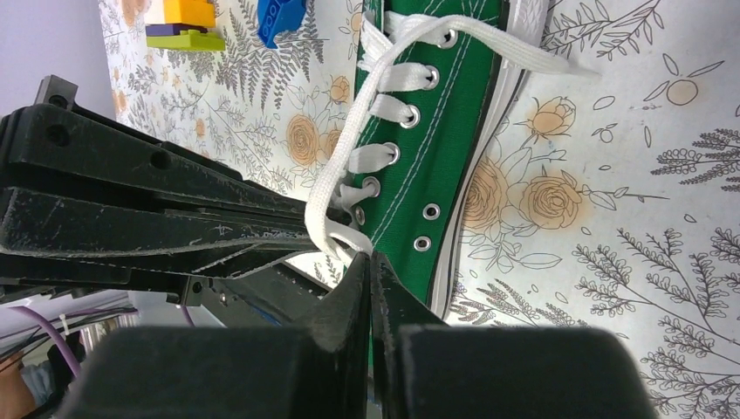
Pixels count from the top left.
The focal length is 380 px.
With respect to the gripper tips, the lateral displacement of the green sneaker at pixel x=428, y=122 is 2.4 cm to the right.
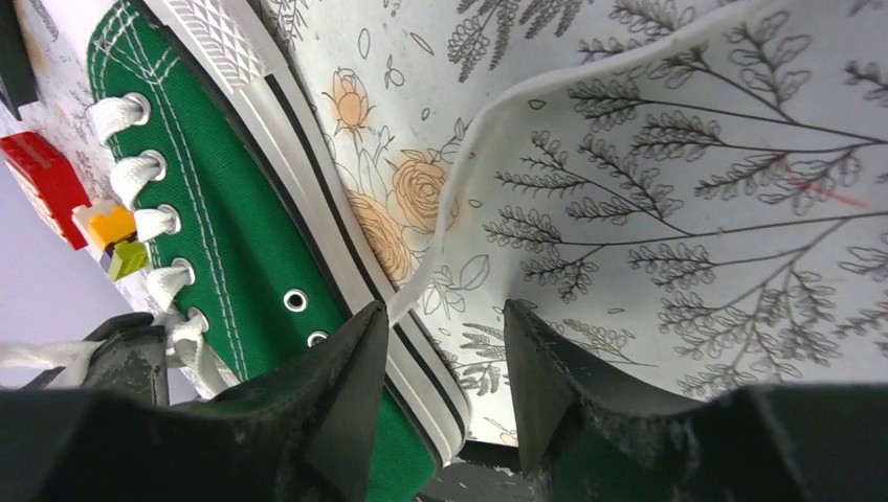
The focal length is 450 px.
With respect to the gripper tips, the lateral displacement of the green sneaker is 7.0 cm to the left.
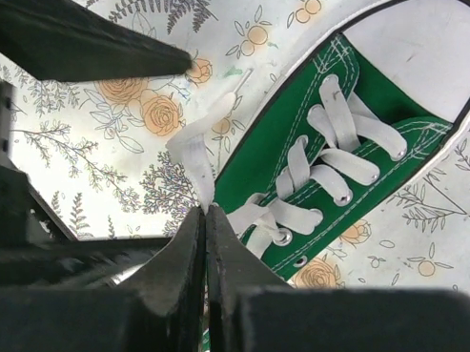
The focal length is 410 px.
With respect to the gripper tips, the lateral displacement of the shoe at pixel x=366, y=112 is 7.8 cm to the right.
